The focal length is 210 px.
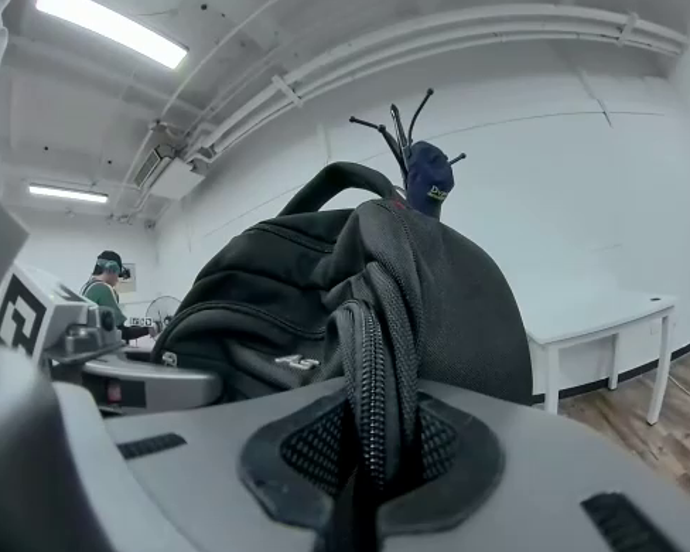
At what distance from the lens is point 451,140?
1306 mm

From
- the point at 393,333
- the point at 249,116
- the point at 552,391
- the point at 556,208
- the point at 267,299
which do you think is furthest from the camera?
the point at 249,116

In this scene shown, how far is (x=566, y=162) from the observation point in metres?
0.900

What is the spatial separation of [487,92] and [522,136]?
49.0cm

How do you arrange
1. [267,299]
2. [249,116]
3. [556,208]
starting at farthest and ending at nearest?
[249,116] → [556,208] → [267,299]

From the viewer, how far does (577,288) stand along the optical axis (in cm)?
91.7

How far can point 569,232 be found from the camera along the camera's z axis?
0.938 m

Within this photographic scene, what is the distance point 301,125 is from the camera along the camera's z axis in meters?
1.973

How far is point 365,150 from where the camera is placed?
5.382 feet

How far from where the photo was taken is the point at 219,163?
8.829 ft

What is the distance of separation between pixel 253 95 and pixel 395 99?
1.627 meters

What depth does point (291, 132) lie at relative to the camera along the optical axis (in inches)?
79.98

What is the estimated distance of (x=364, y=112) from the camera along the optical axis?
1.647 meters

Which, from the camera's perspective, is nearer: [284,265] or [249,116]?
[284,265]

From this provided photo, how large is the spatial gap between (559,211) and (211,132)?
10.456ft

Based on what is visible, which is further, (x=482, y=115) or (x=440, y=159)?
(x=482, y=115)

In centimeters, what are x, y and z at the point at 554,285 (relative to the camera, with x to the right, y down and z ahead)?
(136.3, 6.5, 100.2)

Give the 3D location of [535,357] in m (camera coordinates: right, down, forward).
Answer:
(1.271, 0.572, 1.060)

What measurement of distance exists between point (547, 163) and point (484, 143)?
48.6 cm

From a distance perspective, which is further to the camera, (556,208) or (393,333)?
(556,208)

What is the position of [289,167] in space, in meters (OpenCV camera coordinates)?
(-0.584, -1.078, 2.028)

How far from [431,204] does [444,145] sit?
1.215m
